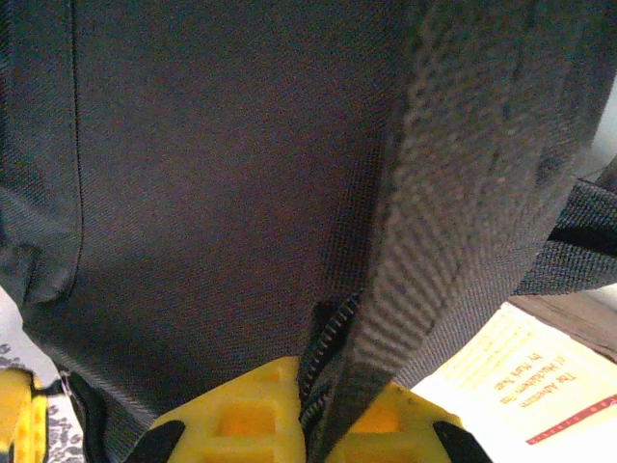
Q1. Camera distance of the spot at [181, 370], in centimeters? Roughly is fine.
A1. 17 cm

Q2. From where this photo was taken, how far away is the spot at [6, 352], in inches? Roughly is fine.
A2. 22 in

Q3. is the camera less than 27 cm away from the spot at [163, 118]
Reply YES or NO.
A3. YES

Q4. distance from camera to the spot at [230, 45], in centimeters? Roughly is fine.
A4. 15 cm

